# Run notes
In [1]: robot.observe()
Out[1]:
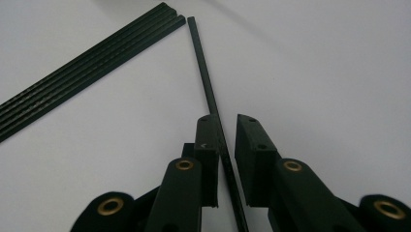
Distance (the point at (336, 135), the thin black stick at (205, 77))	92 millimetres
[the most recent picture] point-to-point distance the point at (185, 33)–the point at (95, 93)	85 millimetres
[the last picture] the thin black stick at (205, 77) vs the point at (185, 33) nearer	The thin black stick at (205, 77)
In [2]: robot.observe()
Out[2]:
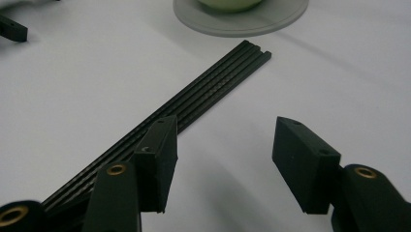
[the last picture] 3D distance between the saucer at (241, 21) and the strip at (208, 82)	89 millimetres
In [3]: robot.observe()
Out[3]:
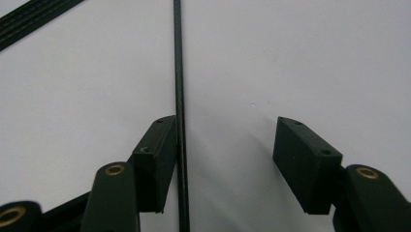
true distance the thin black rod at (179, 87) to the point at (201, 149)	41 millimetres
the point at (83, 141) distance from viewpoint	114 millimetres
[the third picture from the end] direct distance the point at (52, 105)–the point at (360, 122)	205 millimetres
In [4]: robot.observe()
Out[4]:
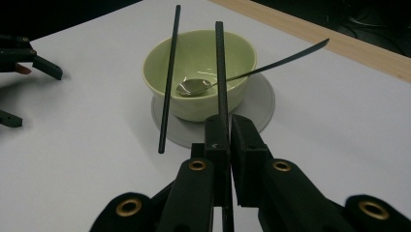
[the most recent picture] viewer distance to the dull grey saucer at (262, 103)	262 millimetres
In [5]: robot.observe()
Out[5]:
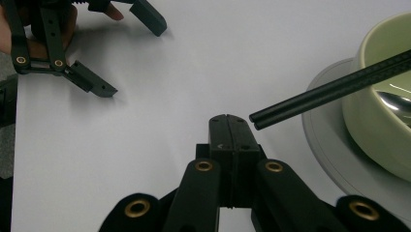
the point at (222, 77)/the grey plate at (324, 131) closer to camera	The grey plate at (324, 131)
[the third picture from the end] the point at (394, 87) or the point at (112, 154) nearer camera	The point at (112, 154)
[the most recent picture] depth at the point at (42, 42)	173 millimetres
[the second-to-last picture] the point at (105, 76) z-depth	335 millimetres
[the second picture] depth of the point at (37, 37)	251 millimetres
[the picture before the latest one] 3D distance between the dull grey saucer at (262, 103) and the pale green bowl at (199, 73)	92 millimetres
